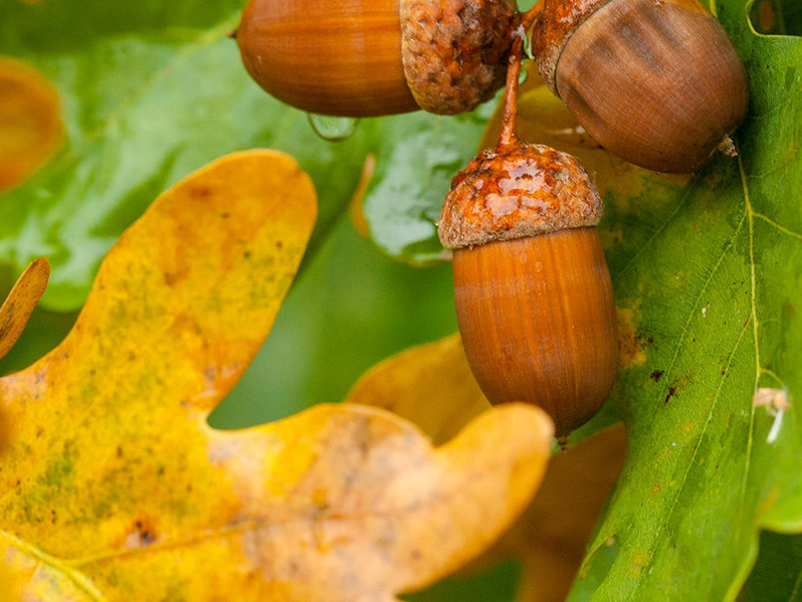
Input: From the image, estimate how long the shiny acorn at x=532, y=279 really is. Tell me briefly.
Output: I'd guess 2.8 centimeters.
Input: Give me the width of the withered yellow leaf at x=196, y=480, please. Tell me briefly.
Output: Around 5.1 centimeters across.
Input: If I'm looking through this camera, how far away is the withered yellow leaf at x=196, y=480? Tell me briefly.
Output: Maybe 15.4 centimeters.
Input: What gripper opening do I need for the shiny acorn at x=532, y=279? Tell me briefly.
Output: 1.5 centimeters
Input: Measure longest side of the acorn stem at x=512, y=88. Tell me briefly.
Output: About 1.3 centimeters, I think.
